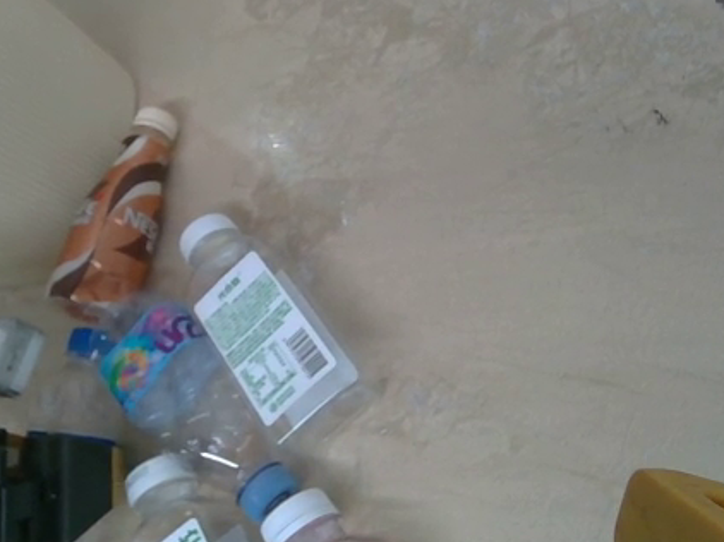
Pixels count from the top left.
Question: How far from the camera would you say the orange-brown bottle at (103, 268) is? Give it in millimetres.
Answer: 452 millimetres

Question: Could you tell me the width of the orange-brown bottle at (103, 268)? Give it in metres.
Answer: 0.052 metres

